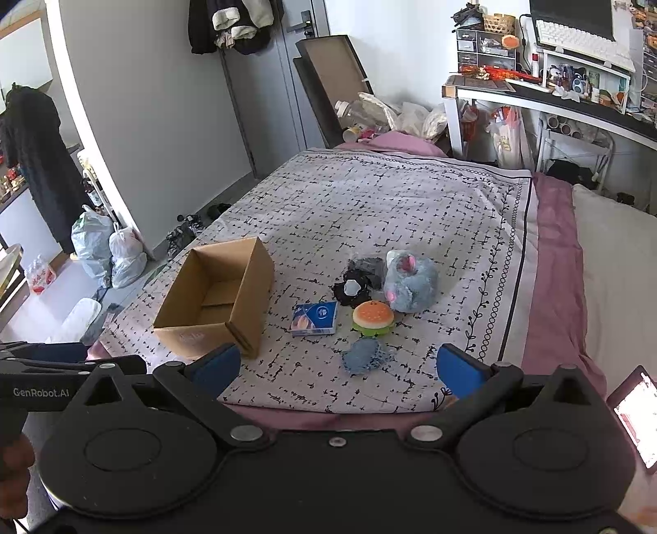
### Regardless of apparent size in the photo, which is smaller, the fluffy blue plush toy located at [411, 279] or the burger-shaped soft toy located at [373, 318]?
The burger-shaped soft toy.

### To get the brown cardboard box located at [215, 303] over to the burger-shaped soft toy located at [373, 318], would it have to go right or left in the image?
Right.

### left or right: which way does the fluffy blue plush toy located at [411, 279] go to reach the brown cardboard box located at [215, 303]?
Left.

